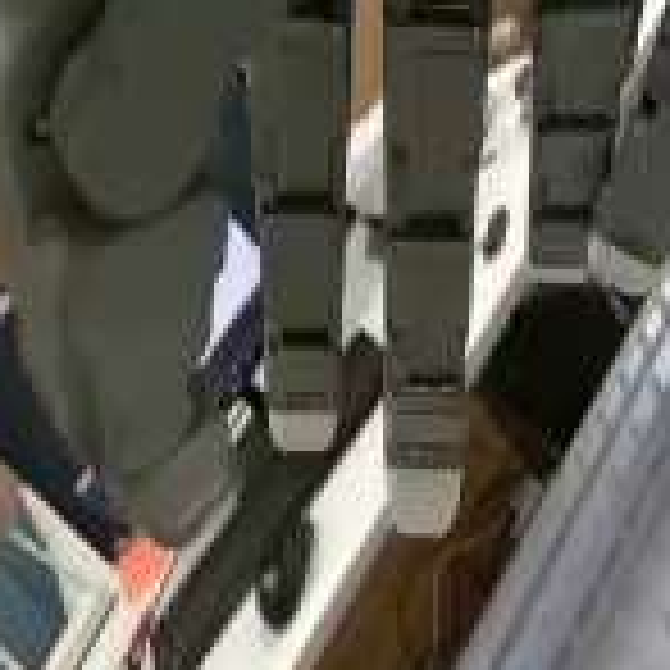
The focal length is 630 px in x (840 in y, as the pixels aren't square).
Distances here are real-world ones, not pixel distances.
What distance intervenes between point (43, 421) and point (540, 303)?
0.816 meters

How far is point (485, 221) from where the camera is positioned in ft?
2.711

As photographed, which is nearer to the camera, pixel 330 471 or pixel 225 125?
pixel 330 471

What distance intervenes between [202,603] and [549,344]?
0.633 metres

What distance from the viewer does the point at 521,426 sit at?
1.001 metres

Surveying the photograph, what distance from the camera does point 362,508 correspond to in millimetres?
663

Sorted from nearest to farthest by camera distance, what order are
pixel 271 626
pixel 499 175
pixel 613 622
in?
pixel 613 622 → pixel 271 626 → pixel 499 175

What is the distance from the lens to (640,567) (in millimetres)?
294

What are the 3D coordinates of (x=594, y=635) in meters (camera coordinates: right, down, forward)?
(0.130, 0.113, 0.293)

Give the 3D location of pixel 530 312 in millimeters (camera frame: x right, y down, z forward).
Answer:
(360, -31, 1119)

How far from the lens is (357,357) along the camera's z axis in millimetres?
858

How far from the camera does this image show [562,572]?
0.325 metres

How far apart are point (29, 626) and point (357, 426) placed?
5.872 feet

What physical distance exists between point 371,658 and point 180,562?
946 millimetres

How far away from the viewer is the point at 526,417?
981 millimetres

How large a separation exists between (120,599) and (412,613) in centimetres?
86.8

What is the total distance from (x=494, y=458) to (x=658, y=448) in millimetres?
1442

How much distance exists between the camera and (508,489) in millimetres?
1600

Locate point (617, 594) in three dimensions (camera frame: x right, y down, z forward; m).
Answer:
(0.143, 0.099, 0.296)

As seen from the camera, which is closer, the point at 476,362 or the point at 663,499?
the point at 663,499

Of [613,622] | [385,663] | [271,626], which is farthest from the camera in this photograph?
[385,663]

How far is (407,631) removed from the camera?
5.563ft

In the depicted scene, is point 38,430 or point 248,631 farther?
point 38,430
